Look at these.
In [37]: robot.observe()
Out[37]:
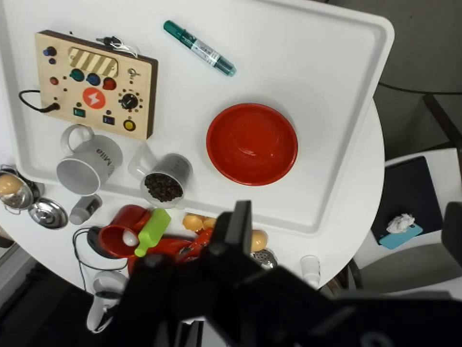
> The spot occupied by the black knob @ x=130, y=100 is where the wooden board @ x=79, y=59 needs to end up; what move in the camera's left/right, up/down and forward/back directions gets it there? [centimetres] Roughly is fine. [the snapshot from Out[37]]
right: 7 centimetres, then down: 6 centimetres, then forward: 3 centimetres
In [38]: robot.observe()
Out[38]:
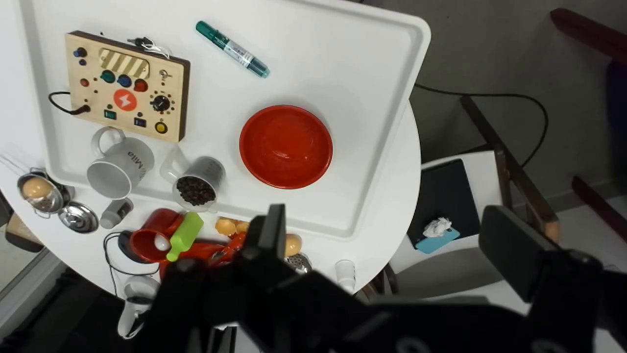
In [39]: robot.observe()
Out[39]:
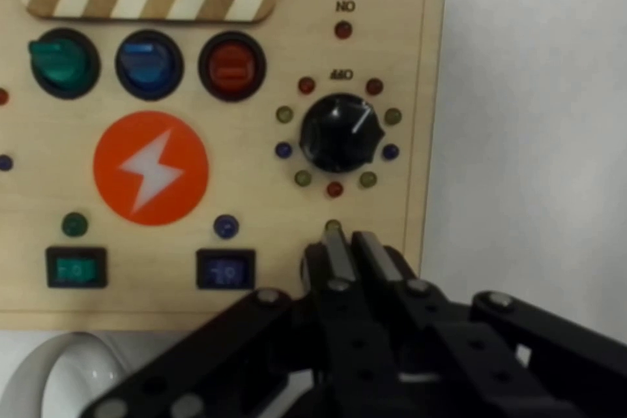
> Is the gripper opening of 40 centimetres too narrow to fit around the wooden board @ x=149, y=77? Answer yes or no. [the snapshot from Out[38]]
no
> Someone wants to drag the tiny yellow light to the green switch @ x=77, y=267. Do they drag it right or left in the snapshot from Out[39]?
left
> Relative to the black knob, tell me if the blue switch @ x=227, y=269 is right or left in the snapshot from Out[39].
left
